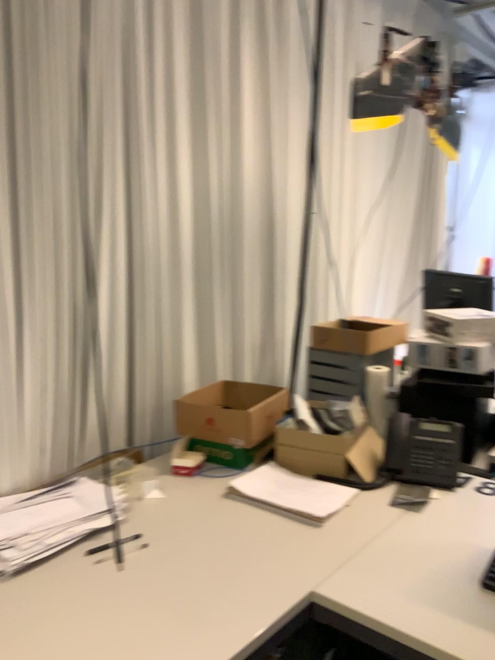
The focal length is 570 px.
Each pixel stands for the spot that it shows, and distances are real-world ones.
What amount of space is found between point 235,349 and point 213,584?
1.35m

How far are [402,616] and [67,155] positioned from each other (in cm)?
149

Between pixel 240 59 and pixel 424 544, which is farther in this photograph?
pixel 240 59

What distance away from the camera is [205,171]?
2.22 m

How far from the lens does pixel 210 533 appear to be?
1.41 m

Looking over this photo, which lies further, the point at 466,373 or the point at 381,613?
the point at 466,373

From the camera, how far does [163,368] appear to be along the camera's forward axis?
2.17 metres

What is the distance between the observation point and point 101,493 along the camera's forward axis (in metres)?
1.56

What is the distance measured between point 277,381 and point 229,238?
0.76m

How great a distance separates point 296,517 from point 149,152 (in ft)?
4.26

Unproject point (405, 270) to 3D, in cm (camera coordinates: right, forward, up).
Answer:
(111, 404, 42)

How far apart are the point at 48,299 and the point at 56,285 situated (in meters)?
0.05

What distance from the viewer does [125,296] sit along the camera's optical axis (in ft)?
6.56

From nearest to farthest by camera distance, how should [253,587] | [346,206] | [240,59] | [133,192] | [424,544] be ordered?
[253,587]
[424,544]
[133,192]
[240,59]
[346,206]

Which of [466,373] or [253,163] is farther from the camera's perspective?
[253,163]

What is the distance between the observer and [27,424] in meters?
1.74

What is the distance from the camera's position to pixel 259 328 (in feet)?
8.42

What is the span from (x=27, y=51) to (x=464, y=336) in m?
1.63

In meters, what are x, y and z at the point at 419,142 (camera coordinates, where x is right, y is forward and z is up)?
(1.15, 3.84, 1.26)

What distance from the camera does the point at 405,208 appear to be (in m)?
3.89

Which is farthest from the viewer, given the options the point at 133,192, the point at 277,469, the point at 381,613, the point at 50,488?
the point at 133,192

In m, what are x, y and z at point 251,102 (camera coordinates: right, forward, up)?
(0.01, 2.39, 0.95)

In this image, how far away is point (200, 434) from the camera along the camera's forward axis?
1845 millimetres
